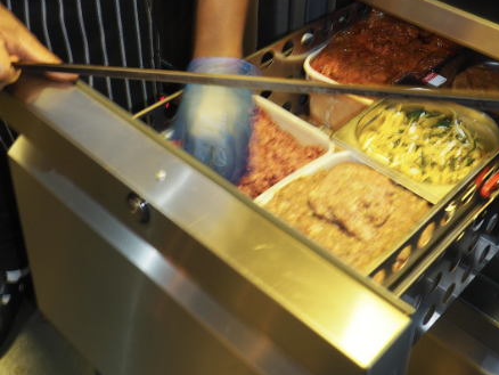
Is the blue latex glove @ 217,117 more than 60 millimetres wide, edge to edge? Yep.
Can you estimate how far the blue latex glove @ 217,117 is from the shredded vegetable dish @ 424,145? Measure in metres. Around 0.345 metres.
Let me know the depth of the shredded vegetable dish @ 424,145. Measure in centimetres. Around 162.4 centimetres.
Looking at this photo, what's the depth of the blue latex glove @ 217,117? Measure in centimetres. Around 152.8 centimetres.
